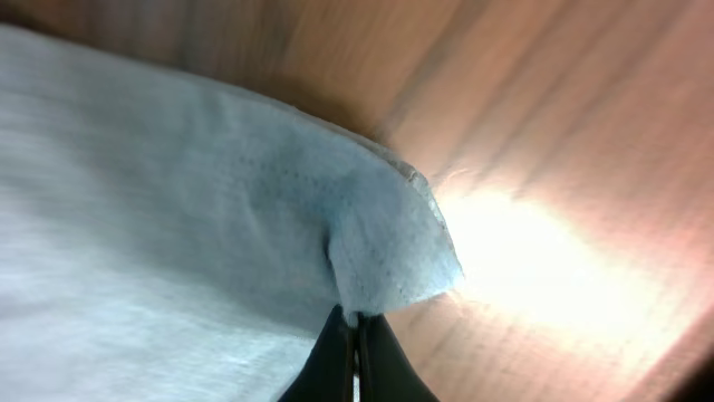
Query: how about the spot at pixel <625, 334>, is it farther than 30 cm from the camera
Yes or no?
Result: No.
Query: distance camera the spot at pixel <498, 235>
[centimetres]
Result: Around 12.3 cm.
Query: How do the spot at pixel <657, 312> and the spot at pixel <626, 112> compare, which is closer to the camera?
Result: The spot at pixel <626, 112>.
